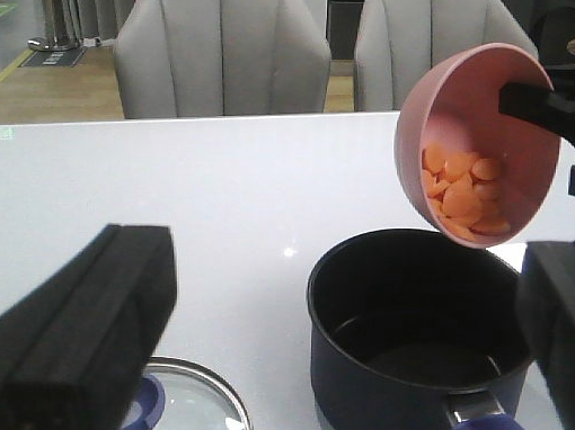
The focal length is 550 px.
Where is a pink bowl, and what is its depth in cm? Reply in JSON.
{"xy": [450, 109], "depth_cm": 40.3}
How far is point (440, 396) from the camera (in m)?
0.330
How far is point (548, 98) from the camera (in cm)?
36.3
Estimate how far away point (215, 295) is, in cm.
52.2
